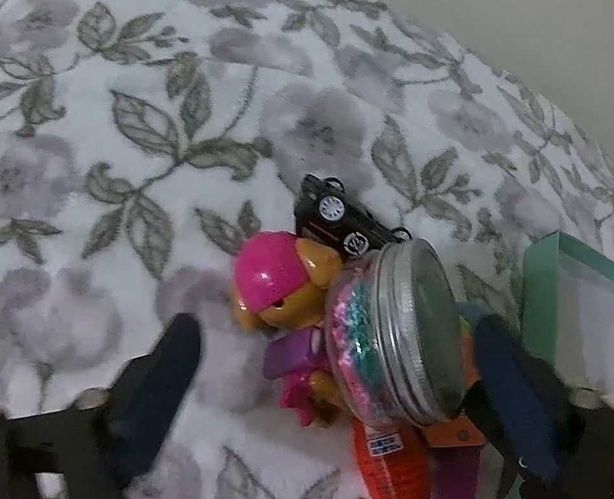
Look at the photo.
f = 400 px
1. Is the black toy car at pixel x=336, y=215 less than 33 cm out from the lens? (yes/no)
yes
2. Checking: how far is the pink helmet at pixel x=272, y=285 from my camera right now?
14.4 cm
3. Please report the distance between the lens and the orange lighter at pixel x=390, y=471.
14.5 cm
4. How much more distant from the viewpoint is the point at x=163, y=227 than the point at x=392, y=256?
4.5 cm
5. How far from the camera would you say the jar at pixel x=394, y=337 is?
11.2 cm
6. Depth of the point at x=129, y=305 from the viewer?
15.5 cm
7. How far off is the floral blanket at pixel x=34, y=131 from whoever took this picture?
16.4 cm
8. Measure the straight-line distance from the pink helmet at pixel x=272, y=285 to the jar at pixel x=394, y=337.
5.1 cm
